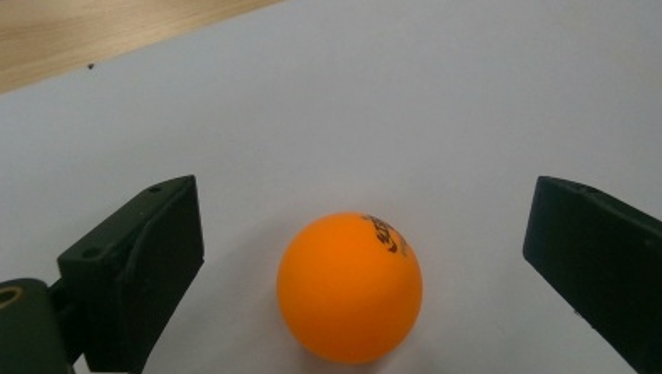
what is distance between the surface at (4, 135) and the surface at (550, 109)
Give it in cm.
Around 24.4 cm

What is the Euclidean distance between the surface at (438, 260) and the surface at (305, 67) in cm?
Around 11.0 cm

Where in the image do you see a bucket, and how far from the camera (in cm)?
Not visible

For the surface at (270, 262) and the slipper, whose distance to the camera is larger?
Not found

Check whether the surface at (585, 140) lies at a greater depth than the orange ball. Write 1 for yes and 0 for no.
1

